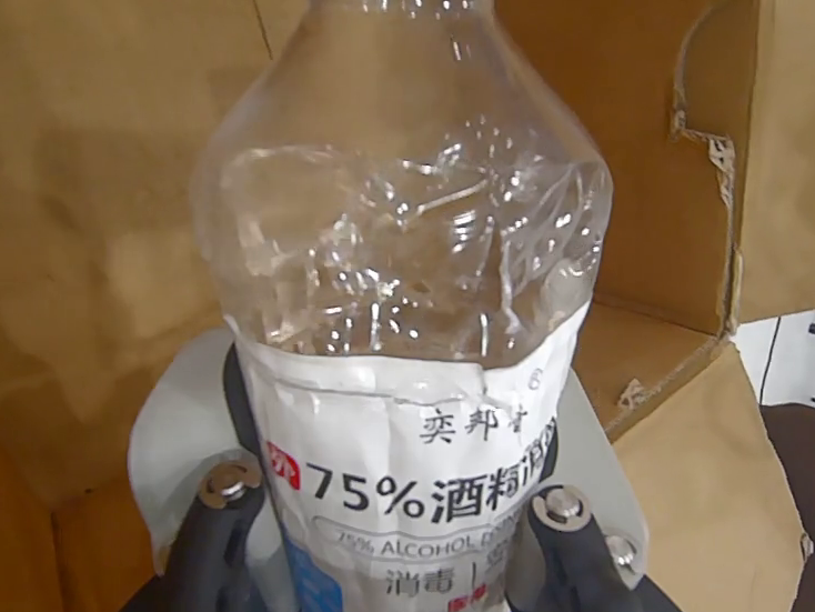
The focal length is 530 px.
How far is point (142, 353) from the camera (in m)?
0.246
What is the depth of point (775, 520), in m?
0.255
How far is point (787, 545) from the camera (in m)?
0.259
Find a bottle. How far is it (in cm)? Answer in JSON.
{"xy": [401, 227], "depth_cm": 6.6}
